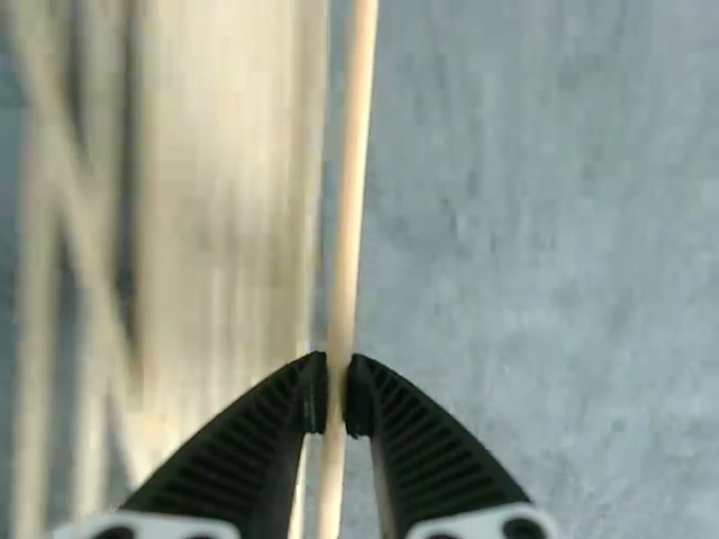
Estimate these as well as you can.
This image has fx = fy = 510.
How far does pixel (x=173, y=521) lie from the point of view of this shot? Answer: 7 centimetres
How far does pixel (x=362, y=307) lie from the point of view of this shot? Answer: 14 centimetres
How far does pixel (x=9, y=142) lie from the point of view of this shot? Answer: 14 centimetres
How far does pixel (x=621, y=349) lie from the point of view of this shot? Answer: 15 centimetres
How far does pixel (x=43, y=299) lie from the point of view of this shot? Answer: 14 centimetres
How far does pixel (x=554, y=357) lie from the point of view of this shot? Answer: 15 centimetres
